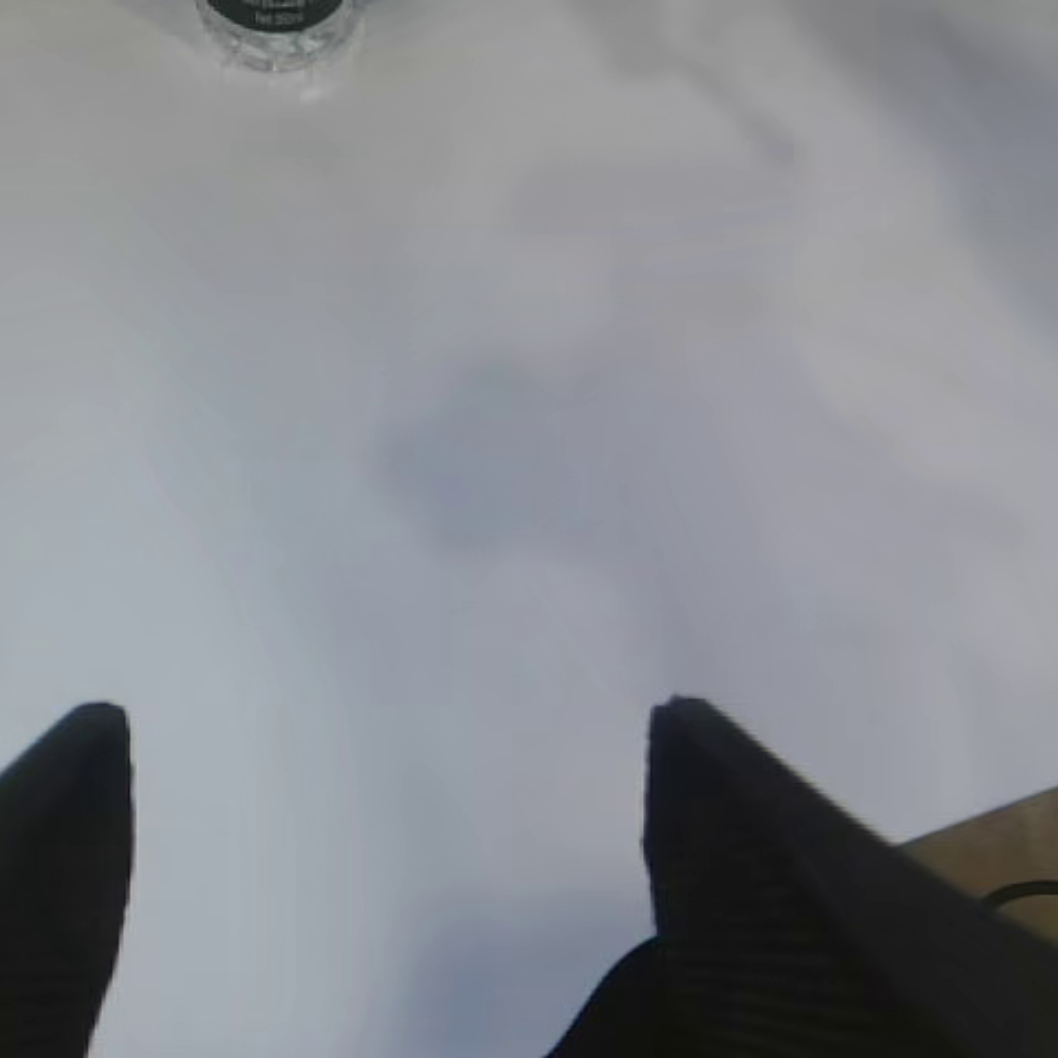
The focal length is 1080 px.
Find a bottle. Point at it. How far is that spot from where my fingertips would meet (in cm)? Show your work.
Where the fingertips would meet: pixel (391, 777), depth ~ 12.0 cm
Bottle: pixel (270, 34), depth ~ 38.9 cm
Ahead = object depth - fingertip depth = 38.9 - 12.0 = 26.9 cm
Right of the fingertips ~ -3.8 cm
Down from the fingertips ~ -19.5 cm
Distance = sqrt(ahead**2 + right**2 + down**2) = sqrt(26.9**2 + (-3.8)**2 + (-19.5)**2) = 33.4 cm
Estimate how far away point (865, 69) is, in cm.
43.3
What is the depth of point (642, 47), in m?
0.428
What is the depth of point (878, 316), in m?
0.404
